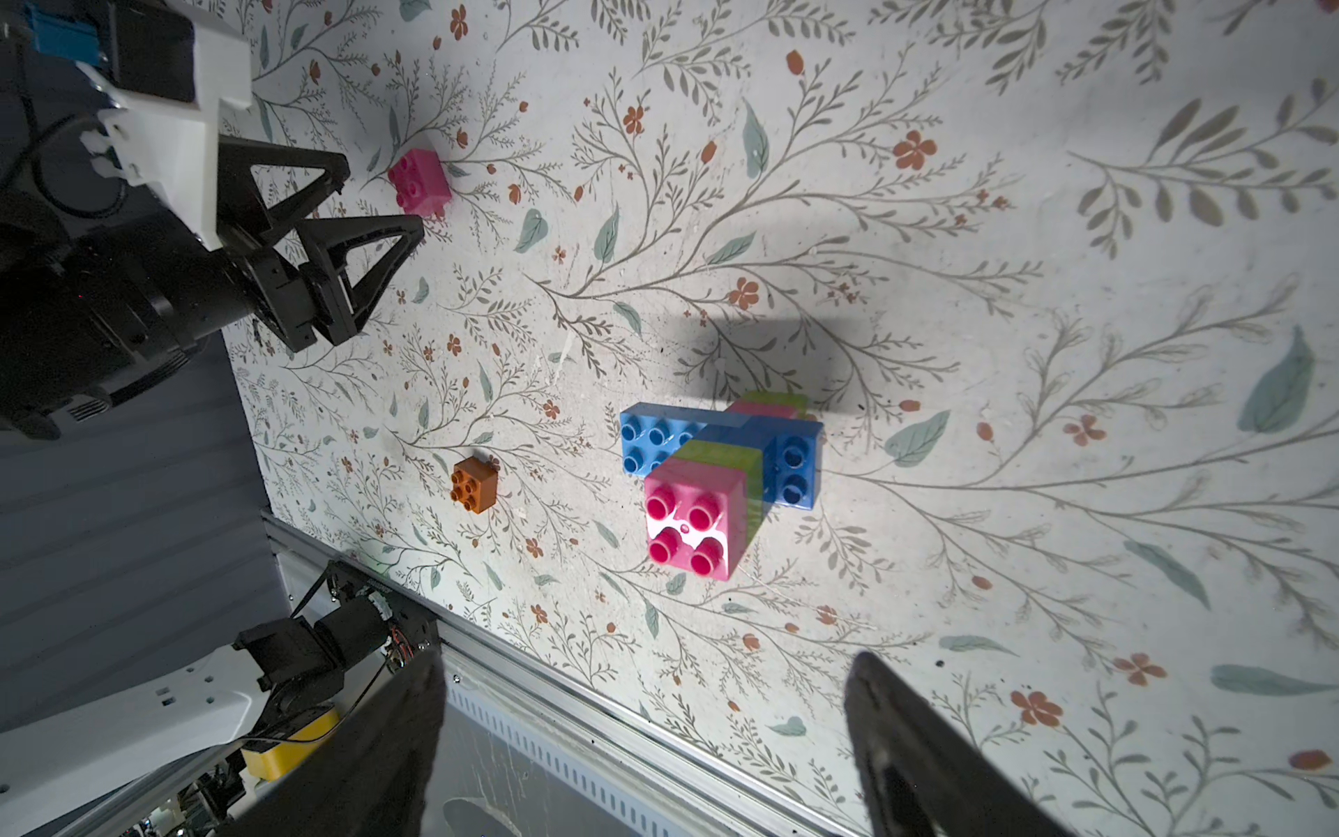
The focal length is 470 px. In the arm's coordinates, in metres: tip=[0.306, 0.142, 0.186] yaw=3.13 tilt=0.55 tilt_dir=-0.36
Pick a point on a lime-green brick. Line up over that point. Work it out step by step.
Lime-green brick: pixel (736, 457)
Spot straight below the gripper: (798, 464)
Offset right in the picture ≈ -0.017 m
Offset up in the picture ≈ 0.009 m
Picture right, in the arm's axes = (cos(yaw), sin(yaw)) = (cos(3.13), sin(3.13)) = (-1.000, 0.012)
Picture up, in the arm's axes = (-sin(yaw), cos(yaw)) = (-0.012, -1.000)
Move = offset right * picture right + offset up * picture up = -0.017 * (-1.000, 0.012) + 0.009 * (-0.012, -1.000) = (0.017, -0.009) m
New position = tip + move = (0.306, 0.142) + (0.017, -0.009) = (0.323, 0.133) m
Distance to move = sqrt(0.017^2 + (-0.009)^2) = 0.019 m
Lined up before moving (within 0.02 m)? 0.019 < 0.02, so yes
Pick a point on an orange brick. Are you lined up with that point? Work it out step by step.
Orange brick: pixel (471, 475)
Spot straight below the gripper: (798, 464)
Offset right in the picture ≈ -0.264 m
Offset up in the picture ≈ -0.081 m
Picture right, in the arm's axes = (cos(yaw), sin(yaw)) = (cos(3.13), sin(3.13)) = (-1.000, 0.012)
Picture up, in the arm's axes = (-sin(yaw), cos(yaw)) = (-0.012, -1.000)
Move = offset right * picture right + offset up * picture up = -0.264 * (-1.000, 0.012) + (-0.081) * (-0.012, -1.000) = (0.265, 0.078) m
New position = tip + move = (0.306, 0.142) + (0.265, 0.078) = (0.571, 0.220) m
Distance to move = sqrt(0.265^2 + 0.078^2) = 0.276 m
Lined up (within 0.02 m)? 0.276 >= 0.02, so no
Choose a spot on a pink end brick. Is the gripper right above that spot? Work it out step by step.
Pink end brick: pixel (415, 176)
Spot straight below the gripper: (798, 464)
Offset right in the picture ≈ -0.277 m
Offset up in the picture ≈ 0.127 m
Picture right, in the arm's axes = (cos(yaw), sin(yaw)) = (cos(3.13), sin(3.13)) = (-1.000, 0.012)
Picture up, in the arm's axes = (-sin(yaw), cos(yaw)) = (-0.012, -1.000)
Move = offset right * picture right + offset up * picture up = -0.277 * (-1.000, 0.012) + 0.127 * (-0.012, -1.000) = (0.275, -0.130) m
New position = tip + move = (0.306, 0.142) + (0.275, -0.130) = (0.581, 0.012) m
Distance to move = sqrt(0.275^2 + (-0.130)^2) = 0.304 m
Lined up (within 0.02 m)? 0.304 >= 0.02, so no
